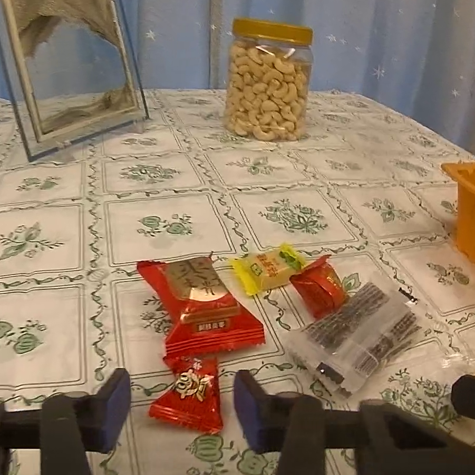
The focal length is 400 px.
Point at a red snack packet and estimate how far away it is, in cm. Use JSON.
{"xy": [210, 322], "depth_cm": 18.6}
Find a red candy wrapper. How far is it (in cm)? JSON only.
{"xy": [318, 284], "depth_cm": 20.5}
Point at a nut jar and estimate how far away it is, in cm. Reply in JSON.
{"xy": [271, 58], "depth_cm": 36.7}
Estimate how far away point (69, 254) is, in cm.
25.3
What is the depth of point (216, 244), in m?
0.266
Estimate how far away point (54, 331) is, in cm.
20.3
